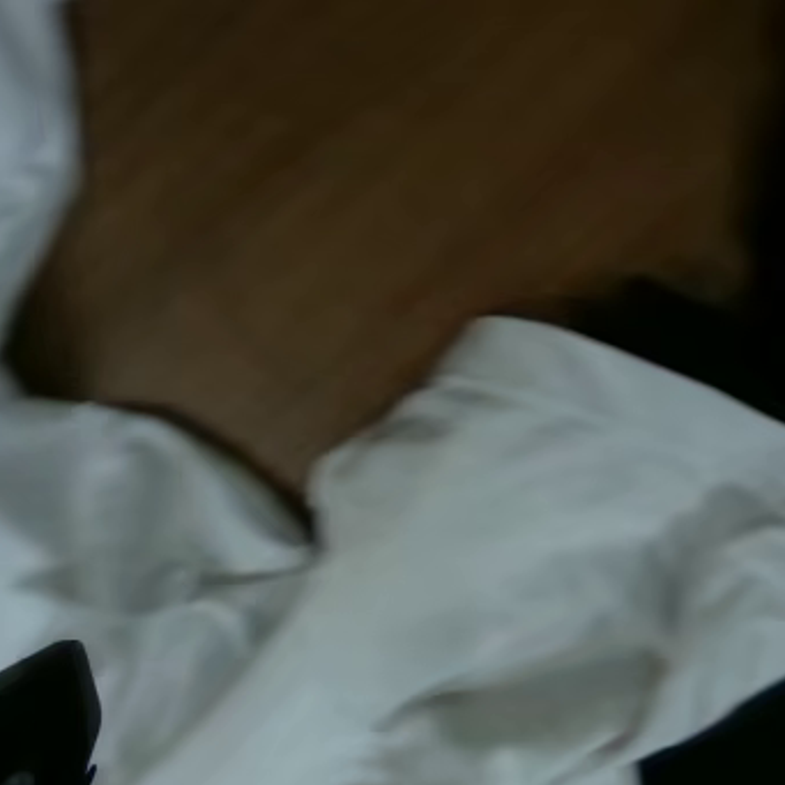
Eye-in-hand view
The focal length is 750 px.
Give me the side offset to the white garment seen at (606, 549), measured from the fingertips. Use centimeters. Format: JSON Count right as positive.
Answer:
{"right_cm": 4.3}
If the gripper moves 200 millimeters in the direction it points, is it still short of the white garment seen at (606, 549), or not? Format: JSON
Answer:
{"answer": false}
